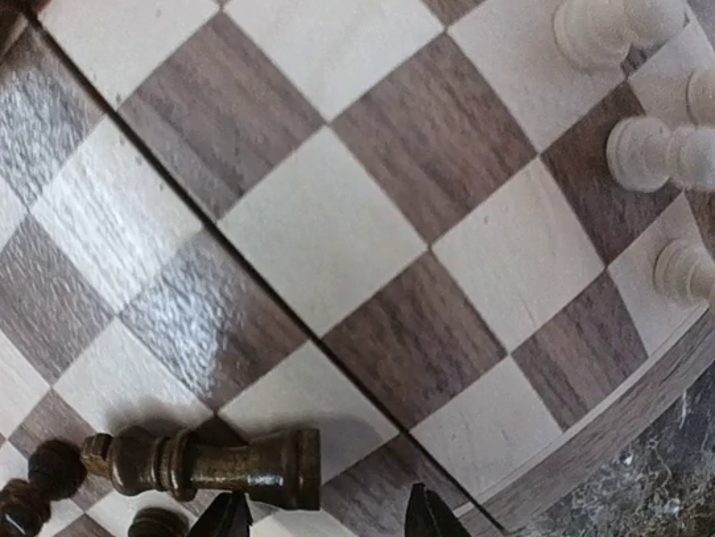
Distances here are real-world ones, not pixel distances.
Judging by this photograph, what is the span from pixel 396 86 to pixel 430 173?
1.8cm

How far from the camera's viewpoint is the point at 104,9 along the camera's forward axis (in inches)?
2.76

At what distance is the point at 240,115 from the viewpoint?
7.8cm

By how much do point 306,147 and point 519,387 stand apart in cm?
7.0

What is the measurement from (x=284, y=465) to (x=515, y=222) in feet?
0.217

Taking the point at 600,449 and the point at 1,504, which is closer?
the point at 1,504

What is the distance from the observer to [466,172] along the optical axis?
0.277 feet

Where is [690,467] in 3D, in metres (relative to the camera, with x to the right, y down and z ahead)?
(0.146, 0.084, 0.147)

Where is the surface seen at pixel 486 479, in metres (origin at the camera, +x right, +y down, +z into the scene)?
(0.033, 0.053, 0.103)

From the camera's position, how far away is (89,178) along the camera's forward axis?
7.8 centimetres

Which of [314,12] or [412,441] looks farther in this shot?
[412,441]

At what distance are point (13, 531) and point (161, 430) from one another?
0.150ft

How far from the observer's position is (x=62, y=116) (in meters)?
0.075

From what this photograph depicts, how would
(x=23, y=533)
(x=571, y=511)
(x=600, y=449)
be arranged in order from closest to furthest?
1. (x=23, y=533)
2. (x=600, y=449)
3. (x=571, y=511)

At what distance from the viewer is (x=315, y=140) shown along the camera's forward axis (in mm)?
81

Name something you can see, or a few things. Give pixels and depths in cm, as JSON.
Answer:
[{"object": "board", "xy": [313, 248], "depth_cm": 8.6}]

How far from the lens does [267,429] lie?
9.5 cm

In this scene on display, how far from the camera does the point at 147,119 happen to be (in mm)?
77
